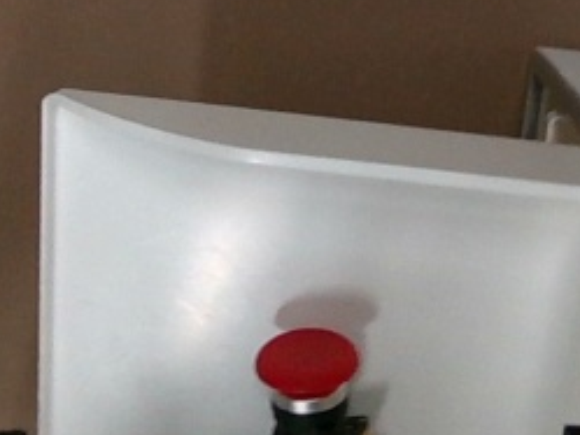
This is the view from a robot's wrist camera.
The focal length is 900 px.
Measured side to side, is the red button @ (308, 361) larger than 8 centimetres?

no

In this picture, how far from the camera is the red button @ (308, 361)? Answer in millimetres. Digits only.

327

